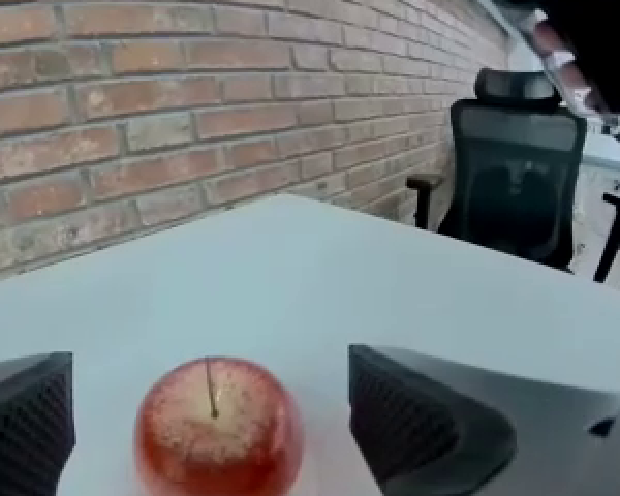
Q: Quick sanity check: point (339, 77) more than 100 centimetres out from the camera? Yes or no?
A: No
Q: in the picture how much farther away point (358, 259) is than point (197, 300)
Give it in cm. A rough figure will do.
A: 9
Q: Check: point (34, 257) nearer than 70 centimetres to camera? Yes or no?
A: Yes
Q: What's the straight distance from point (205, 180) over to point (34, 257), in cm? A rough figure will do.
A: 29
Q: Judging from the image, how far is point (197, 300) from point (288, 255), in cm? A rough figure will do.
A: 14
